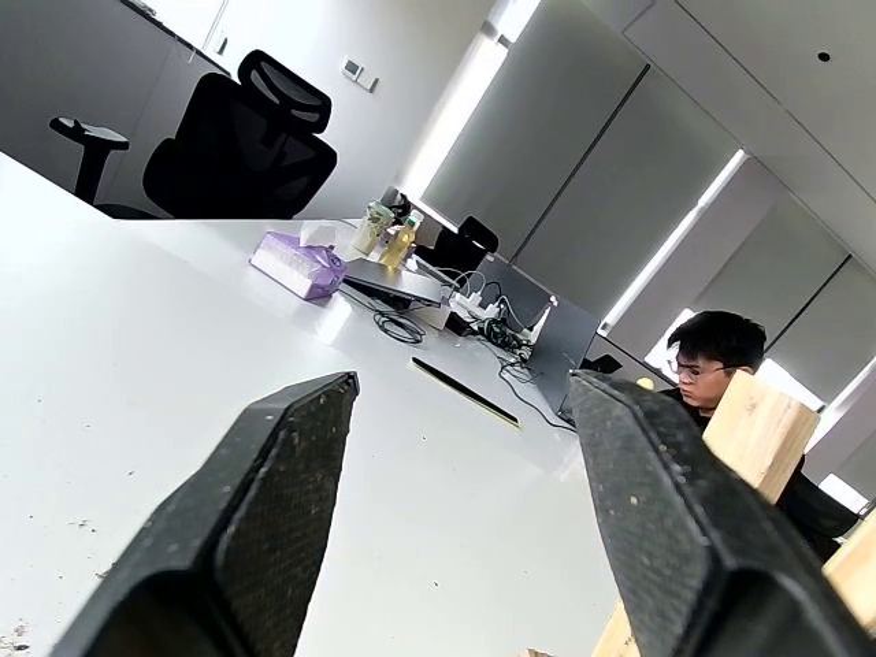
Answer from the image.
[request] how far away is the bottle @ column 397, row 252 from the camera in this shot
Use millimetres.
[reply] 1177
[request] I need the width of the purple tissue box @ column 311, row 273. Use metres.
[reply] 0.067
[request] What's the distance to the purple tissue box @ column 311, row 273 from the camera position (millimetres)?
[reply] 592
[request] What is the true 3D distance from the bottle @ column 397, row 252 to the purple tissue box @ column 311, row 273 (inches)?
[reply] 24.1
